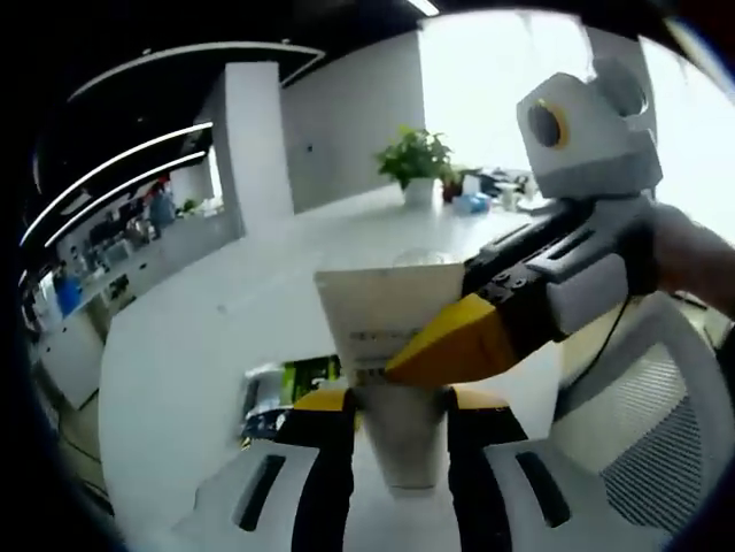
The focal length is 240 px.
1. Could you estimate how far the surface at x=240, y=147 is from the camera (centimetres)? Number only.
187
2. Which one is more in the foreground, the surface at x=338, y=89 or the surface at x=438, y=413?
surface at x=438, y=413
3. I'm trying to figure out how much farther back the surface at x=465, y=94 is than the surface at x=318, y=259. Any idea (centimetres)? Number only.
105
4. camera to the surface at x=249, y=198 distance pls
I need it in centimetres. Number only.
219
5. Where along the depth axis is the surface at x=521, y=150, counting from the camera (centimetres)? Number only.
169
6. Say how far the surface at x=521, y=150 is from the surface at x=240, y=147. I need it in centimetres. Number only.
272
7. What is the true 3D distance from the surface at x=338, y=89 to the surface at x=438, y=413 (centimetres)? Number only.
311
